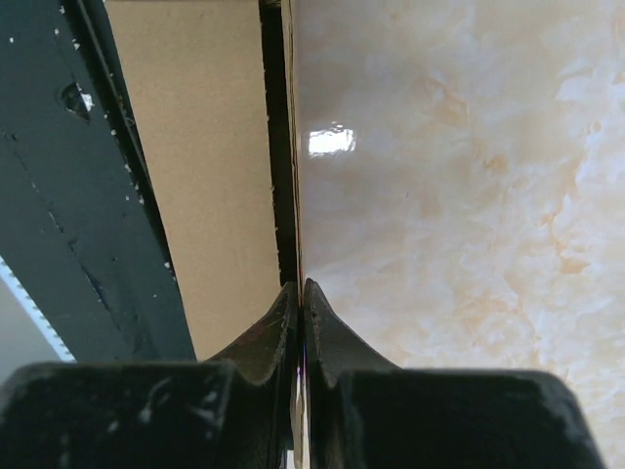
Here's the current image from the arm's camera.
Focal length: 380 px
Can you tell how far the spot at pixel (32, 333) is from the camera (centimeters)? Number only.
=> 31.6
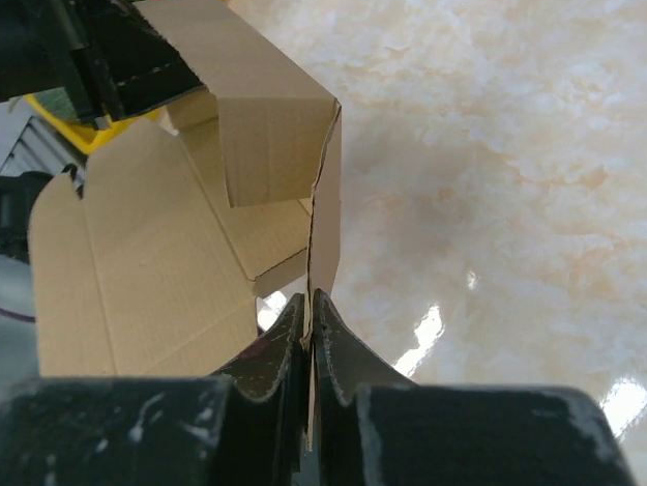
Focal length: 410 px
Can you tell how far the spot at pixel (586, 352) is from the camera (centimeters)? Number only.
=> 29.5
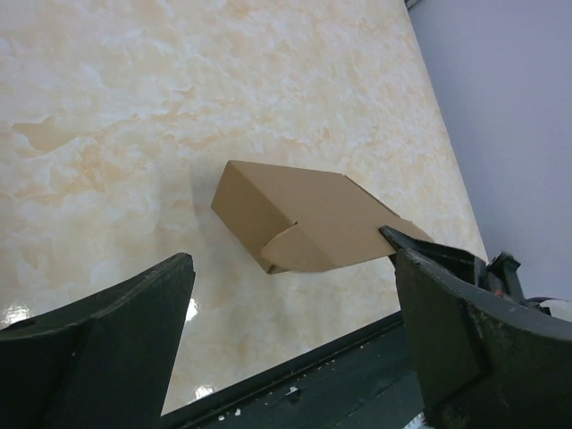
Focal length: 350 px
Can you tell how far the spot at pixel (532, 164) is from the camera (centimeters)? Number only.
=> 73.2
